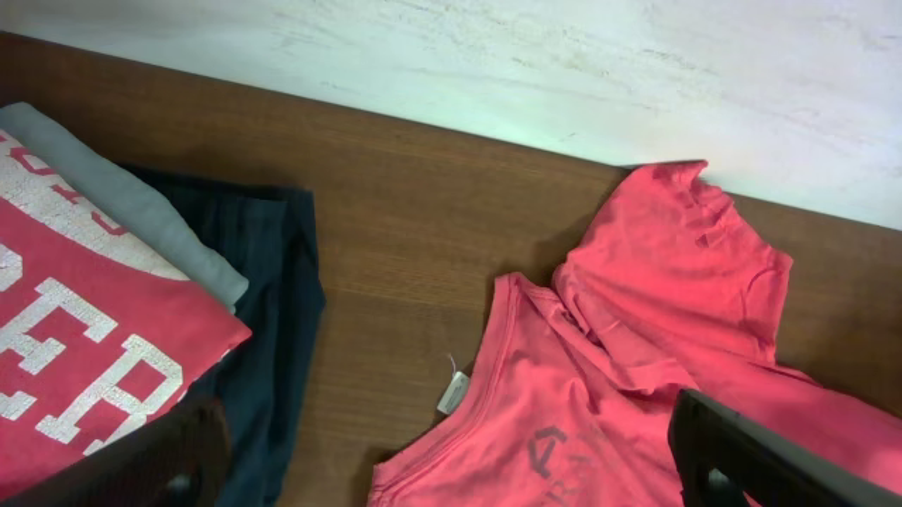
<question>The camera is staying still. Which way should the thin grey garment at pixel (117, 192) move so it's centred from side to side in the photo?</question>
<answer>right</answer>
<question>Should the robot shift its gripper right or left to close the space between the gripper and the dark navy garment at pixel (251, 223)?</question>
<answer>left</answer>
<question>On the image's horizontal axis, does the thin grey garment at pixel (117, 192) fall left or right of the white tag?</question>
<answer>left</answer>
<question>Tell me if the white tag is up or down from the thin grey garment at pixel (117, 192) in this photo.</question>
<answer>down</answer>
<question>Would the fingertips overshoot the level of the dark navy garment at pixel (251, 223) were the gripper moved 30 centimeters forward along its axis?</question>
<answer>yes</answer>
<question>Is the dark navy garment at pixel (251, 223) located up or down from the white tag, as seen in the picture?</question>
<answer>up</answer>
